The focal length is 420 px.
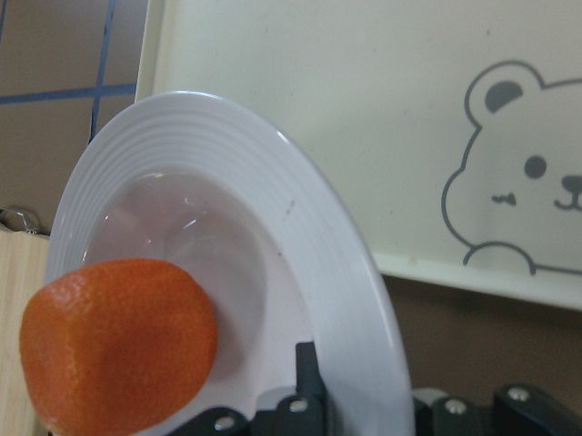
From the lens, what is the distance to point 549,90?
0.650 ft

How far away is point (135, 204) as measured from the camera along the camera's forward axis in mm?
190

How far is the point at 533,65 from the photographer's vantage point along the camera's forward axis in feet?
0.665

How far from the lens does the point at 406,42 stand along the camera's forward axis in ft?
0.783

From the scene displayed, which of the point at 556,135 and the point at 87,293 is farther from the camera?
the point at 556,135

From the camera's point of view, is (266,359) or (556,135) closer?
(266,359)

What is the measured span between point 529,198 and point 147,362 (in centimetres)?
18.2

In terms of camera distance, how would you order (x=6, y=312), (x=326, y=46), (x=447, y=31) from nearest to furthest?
(x=447, y=31) → (x=326, y=46) → (x=6, y=312)

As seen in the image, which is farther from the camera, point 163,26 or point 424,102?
point 163,26

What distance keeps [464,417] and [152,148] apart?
140 millimetres

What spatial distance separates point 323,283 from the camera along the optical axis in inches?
5.08

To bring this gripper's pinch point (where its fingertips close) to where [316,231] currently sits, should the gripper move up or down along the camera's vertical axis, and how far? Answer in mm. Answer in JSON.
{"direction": "up", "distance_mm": 54}

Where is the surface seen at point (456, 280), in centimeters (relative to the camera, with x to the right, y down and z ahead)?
(8.3, 3.1, 21.3)

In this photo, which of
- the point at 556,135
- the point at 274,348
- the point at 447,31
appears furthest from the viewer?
the point at 447,31

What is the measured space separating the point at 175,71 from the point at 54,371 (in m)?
0.260

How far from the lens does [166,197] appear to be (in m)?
0.179

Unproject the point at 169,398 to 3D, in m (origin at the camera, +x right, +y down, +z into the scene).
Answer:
(-0.048, 0.070, 0.164)

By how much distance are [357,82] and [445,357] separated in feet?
0.530

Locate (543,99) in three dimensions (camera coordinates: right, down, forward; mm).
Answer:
(118, -56, 199)

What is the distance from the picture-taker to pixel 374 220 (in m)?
0.240

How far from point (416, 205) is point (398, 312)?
58mm

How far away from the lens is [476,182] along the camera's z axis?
0.212 metres

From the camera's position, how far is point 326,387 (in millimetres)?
127

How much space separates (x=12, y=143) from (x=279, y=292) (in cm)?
47.7

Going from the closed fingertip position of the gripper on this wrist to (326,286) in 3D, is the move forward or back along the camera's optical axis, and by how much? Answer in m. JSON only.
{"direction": "back", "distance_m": 0.032}

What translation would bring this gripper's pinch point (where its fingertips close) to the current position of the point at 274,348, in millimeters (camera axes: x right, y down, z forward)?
(-19, -6, 7)

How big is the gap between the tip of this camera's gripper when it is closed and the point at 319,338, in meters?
0.037
